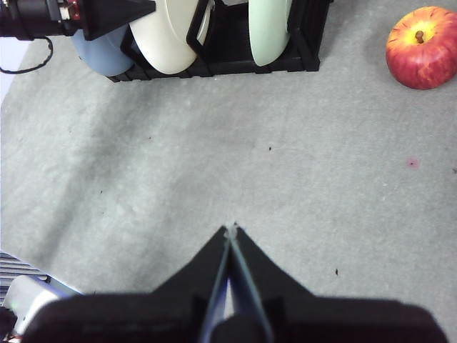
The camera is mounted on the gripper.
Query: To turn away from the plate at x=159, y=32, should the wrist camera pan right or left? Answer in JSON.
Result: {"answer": "right"}
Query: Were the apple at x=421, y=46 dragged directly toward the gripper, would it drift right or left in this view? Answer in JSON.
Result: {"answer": "left"}
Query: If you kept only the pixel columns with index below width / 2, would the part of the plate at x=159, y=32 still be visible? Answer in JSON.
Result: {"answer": "yes"}
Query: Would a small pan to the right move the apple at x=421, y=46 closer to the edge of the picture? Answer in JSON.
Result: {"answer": "no"}
